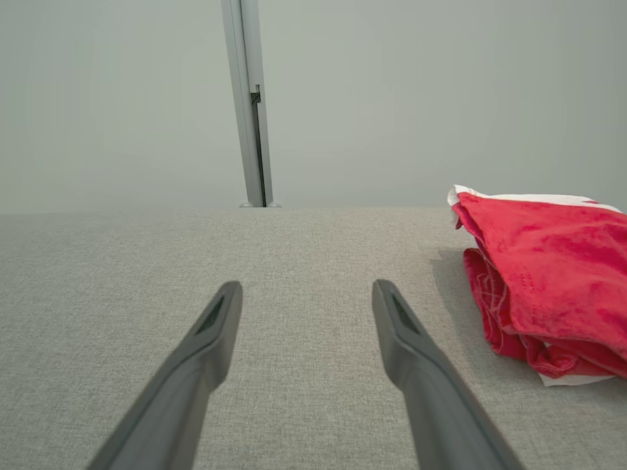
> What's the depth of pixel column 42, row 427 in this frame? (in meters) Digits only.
0.178
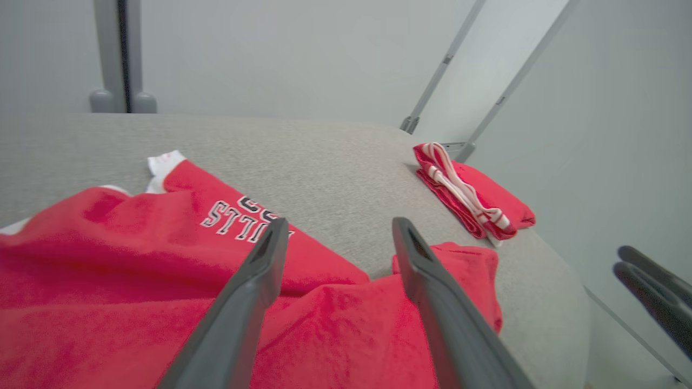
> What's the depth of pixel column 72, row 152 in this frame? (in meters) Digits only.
0.201
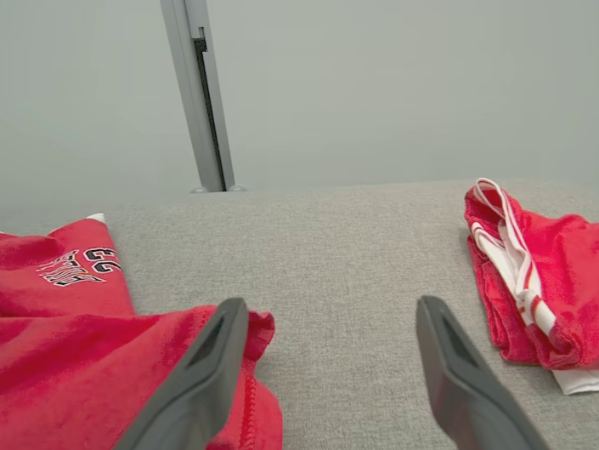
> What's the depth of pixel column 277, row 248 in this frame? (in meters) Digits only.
0.334
